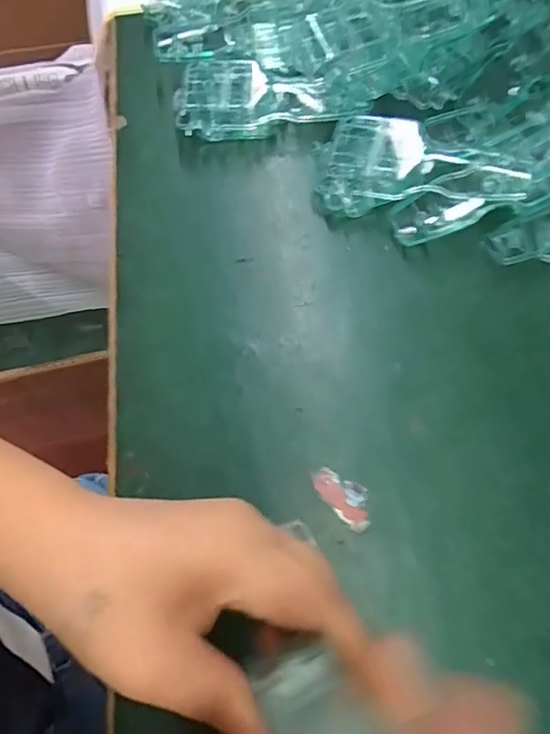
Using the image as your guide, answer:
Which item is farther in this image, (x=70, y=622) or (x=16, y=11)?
(x=16, y=11)

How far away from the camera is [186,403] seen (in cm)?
29.7

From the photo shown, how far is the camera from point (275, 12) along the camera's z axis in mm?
397

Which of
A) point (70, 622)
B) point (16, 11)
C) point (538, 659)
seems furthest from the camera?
point (16, 11)

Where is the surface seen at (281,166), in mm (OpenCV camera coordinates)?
(4, -139, 367)

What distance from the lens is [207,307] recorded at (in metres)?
0.32

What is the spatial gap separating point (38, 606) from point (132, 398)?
0.459 ft

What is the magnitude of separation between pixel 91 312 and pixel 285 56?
1.216ft

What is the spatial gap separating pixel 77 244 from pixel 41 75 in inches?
6.55

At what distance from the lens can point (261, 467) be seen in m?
0.29

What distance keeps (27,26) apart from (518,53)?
944mm

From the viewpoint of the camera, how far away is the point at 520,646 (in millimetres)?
246

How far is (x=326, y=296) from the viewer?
324 mm

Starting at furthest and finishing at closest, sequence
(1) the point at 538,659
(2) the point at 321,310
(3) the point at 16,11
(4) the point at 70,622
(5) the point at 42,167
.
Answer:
(3) the point at 16,11, (5) the point at 42,167, (2) the point at 321,310, (1) the point at 538,659, (4) the point at 70,622

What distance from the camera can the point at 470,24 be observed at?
0.36m

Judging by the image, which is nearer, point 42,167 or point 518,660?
point 518,660

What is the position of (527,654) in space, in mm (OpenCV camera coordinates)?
(116, 133, 244)

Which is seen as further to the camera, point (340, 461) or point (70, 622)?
point (340, 461)

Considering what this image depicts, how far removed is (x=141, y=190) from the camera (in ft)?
1.20

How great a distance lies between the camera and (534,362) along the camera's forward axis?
305 millimetres

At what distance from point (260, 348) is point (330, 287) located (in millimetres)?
60

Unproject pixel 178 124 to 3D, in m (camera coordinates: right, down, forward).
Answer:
(-0.065, -0.164, 0.358)

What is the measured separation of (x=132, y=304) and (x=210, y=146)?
0.433 feet
